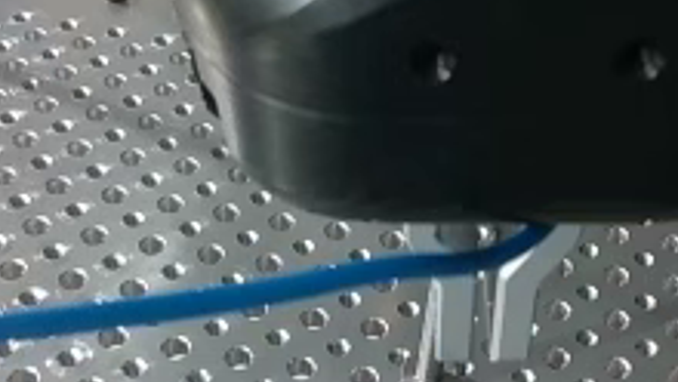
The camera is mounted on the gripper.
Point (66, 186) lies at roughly 0.344 metres from the camera.
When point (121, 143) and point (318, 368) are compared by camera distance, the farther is point (121, 143).
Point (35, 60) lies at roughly 0.394 metres from the camera.
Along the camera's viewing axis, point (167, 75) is 0.390 metres out.
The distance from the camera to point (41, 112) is 0.371 metres.
